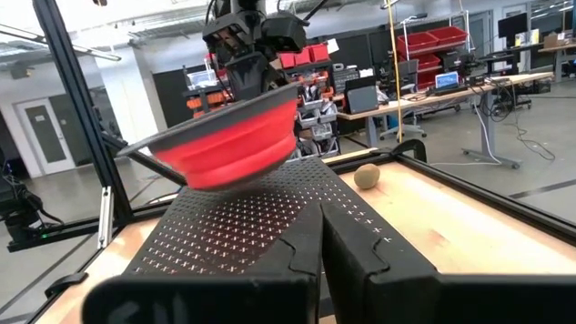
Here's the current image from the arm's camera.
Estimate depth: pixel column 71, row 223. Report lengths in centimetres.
That's 77.8 centimetres.

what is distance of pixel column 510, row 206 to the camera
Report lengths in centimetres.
Maybe 43.4 centimetres.

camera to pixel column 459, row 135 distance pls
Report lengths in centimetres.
I'd estimate 379.8 centimetres.

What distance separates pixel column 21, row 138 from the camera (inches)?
That's 187.6 inches.

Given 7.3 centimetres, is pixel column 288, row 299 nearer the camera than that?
Yes

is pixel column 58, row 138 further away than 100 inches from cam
Yes

